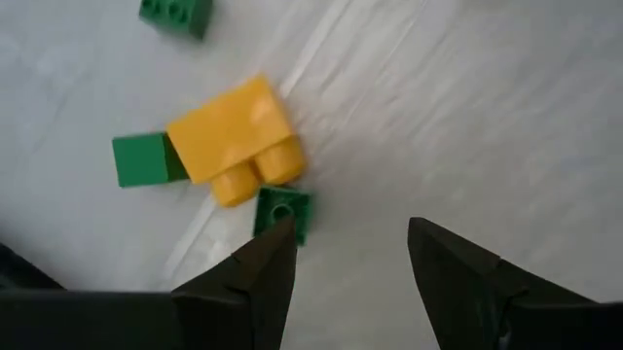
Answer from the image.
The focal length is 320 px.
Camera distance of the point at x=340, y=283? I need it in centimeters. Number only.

21.0

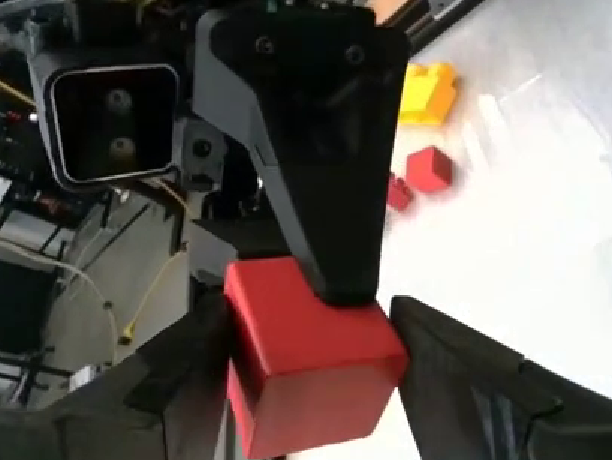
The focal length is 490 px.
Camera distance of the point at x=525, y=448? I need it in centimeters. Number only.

6.0

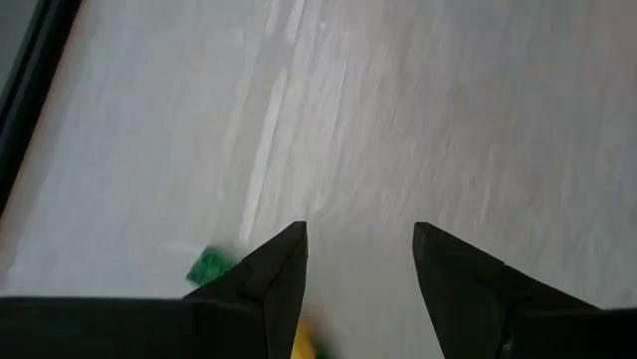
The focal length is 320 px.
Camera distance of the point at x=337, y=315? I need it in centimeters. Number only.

28.2

